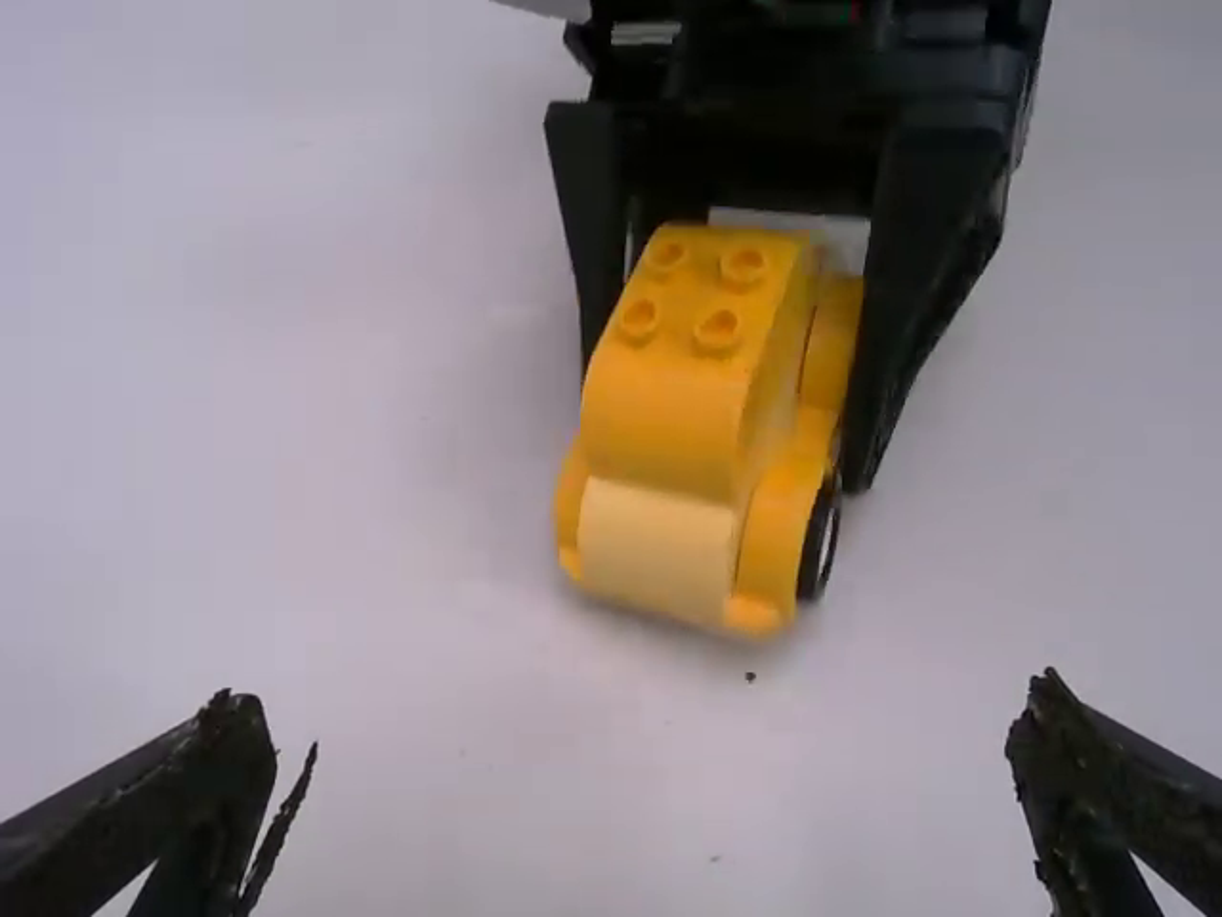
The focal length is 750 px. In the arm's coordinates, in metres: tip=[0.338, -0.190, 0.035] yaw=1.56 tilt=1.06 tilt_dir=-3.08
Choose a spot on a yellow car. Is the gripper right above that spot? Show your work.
Yellow car: at (673, 421)
Going straight down, the gripper lands at: (672, 825)
Gap right in the image ≈ 0.006 m
Gap up in the image ≈ 0.059 m
Image right, in the arm's axes = (cos(yaw), sin(yaw)) = (cos(1.56), sin(1.56)) = (0.011, 1.000)
Image up, in the arm's axes = (-sin(yaw), cos(yaw)) = (-1.000, 0.011)
Move = gap right × image right + gap up × image up = 0.006 × (0.011, 1.000) + 0.059 × (-1.000, 0.011) = (-0.059, 0.007) m
Target = tip + move = (0.338, -0.190) + (-0.059, 0.007) = (0.279, -0.183) m
Length of the move = √((-0.059)² + 0.007²) = 0.059 m
Lined up (within 0.02 m)? 0.059 ≥ 0.02, so no
